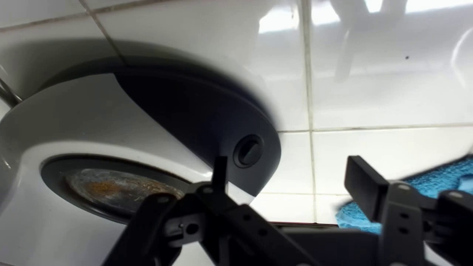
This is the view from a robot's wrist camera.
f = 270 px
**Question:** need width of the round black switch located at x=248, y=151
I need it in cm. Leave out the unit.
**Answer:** 2.5

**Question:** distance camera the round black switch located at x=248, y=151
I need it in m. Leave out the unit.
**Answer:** 0.178

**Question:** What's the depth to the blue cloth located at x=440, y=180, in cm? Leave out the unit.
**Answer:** 21.6

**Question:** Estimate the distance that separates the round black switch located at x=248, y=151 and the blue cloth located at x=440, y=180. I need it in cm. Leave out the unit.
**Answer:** 16.1

